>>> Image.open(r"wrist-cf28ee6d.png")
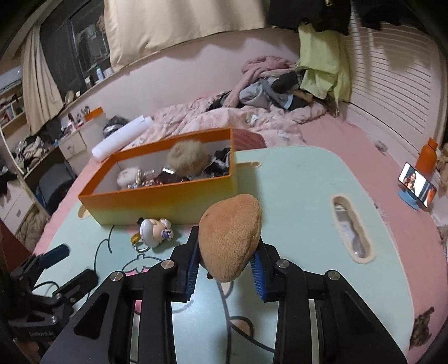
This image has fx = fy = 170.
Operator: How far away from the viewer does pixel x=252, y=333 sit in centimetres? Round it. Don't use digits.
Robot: Ten centimetres.
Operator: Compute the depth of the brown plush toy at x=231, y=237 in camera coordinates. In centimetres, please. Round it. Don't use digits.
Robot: Nine centimetres.
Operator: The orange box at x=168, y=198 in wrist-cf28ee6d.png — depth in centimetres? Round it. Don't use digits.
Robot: Eighteen centimetres.
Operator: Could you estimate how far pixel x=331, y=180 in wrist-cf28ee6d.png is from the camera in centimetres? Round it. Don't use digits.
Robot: Twenty-two centimetres.
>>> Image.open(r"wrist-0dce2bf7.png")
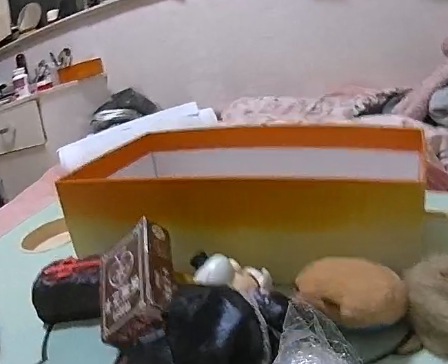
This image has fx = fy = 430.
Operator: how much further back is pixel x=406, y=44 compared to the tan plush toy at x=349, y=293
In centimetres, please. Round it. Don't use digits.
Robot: One hundred twelve centimetres.
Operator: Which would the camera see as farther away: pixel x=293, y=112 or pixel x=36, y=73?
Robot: Pixel x=36, y=73.
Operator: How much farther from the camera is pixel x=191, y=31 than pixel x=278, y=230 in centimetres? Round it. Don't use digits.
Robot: One hundred thirty-five centimetres.
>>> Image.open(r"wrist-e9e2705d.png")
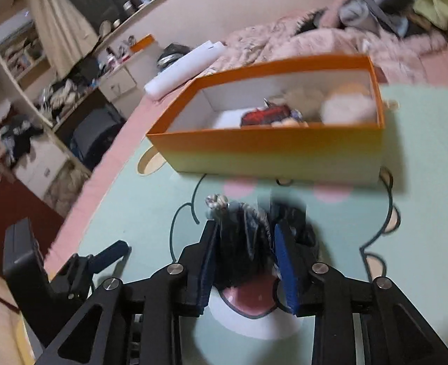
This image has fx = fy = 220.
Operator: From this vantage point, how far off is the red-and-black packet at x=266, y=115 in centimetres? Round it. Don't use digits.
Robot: Twenty-two centimetres.
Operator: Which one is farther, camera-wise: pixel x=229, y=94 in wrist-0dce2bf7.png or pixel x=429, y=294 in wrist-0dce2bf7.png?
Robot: Pixel x=229, y=94 in wrist-0dce2bf7.png.
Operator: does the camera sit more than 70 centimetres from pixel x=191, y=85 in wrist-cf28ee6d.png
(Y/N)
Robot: Y.
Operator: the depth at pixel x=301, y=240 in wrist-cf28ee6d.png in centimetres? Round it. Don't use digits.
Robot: Sixteen centimetres.
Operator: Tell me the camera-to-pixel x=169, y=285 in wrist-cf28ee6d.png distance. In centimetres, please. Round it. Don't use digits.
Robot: Seven centimetres.
